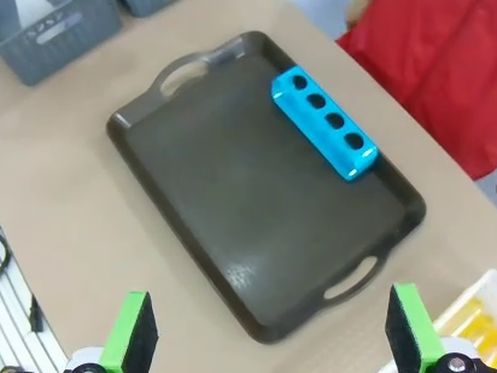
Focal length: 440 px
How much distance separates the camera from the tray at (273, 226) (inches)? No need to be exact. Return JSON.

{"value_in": 22}

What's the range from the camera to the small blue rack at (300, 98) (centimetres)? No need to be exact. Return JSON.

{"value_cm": 58}

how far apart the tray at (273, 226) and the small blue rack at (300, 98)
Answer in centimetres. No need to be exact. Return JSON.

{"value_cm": 17}

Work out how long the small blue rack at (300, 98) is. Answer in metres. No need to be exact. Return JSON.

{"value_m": 0.17}

